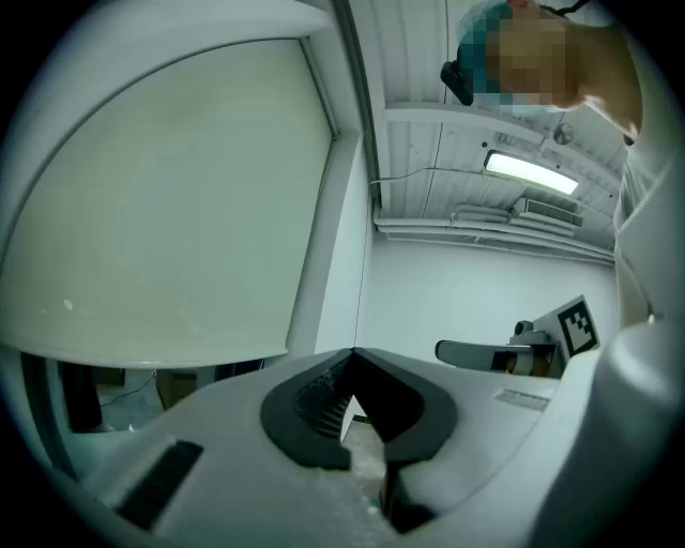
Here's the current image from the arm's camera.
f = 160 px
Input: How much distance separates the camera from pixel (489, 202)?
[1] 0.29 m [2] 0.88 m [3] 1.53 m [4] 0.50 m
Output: [3]
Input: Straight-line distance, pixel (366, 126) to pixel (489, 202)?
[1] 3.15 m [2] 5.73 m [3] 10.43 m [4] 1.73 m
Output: [4]
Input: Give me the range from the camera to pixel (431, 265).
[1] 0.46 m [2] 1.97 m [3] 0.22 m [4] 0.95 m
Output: [2]
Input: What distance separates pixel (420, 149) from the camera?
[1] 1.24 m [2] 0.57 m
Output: [1]
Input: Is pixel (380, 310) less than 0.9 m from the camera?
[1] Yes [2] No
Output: [2]
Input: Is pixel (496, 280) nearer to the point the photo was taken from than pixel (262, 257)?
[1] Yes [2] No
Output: [2]
